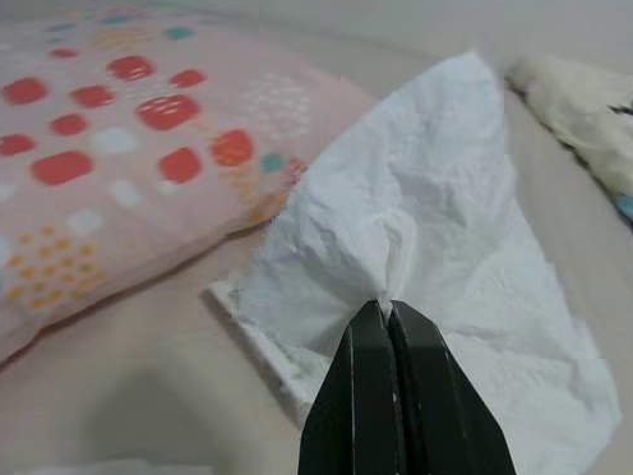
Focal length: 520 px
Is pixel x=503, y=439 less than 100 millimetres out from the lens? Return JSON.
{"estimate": true}
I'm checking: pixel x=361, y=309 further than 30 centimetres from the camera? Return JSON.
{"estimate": false}
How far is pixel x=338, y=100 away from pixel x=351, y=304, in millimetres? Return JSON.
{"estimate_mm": 376}
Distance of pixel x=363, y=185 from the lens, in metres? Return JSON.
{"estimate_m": 0.12}
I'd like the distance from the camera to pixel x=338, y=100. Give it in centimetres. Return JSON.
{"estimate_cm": 46}
